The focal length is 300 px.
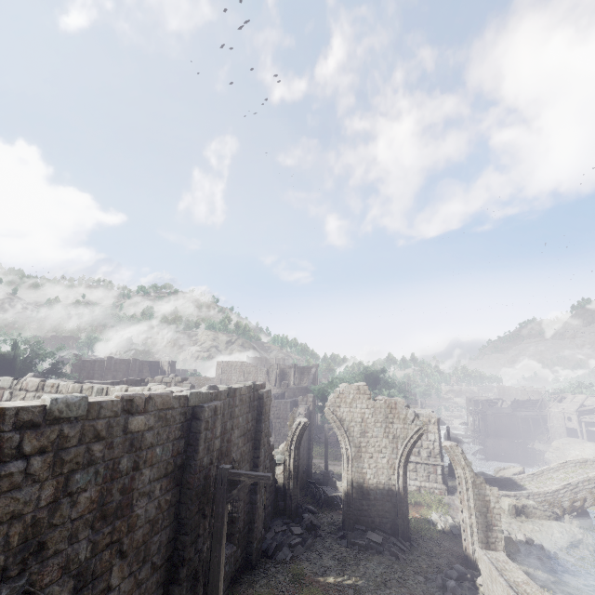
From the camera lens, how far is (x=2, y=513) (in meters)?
4.21

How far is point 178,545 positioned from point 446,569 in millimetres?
11971

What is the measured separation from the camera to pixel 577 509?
22875 millimetres

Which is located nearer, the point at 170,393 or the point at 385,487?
the point at 170,393

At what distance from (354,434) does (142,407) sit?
43.2 ft

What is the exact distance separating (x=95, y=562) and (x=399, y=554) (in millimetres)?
13584

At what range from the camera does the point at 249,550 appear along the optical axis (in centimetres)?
1239

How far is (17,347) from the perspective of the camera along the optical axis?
31.5m

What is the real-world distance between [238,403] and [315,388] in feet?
126

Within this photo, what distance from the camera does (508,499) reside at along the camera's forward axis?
2336 cm

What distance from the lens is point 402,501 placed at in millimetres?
15469

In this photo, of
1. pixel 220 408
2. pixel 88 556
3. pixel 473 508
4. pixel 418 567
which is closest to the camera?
pixel 88 556

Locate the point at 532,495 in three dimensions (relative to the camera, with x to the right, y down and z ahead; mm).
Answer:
(18777, 15803, 23797)

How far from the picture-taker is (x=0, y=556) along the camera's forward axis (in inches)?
166

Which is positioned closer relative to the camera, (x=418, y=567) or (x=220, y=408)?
(x=220, y=408)

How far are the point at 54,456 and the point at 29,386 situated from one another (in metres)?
7.88

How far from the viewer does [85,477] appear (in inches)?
215

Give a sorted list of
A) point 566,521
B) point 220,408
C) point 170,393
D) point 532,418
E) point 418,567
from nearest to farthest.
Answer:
point 170,393
point 220,408
point 418,567
point 566,521
point 532,418

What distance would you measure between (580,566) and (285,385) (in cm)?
4594

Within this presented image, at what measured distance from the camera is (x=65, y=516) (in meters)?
5.11

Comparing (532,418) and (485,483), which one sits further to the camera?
(532,418)

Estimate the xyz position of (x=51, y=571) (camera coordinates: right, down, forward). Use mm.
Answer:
(-3968, 4418, 4801)

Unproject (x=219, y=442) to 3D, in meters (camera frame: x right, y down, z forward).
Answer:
(-2.55, 4.78, 9.77)
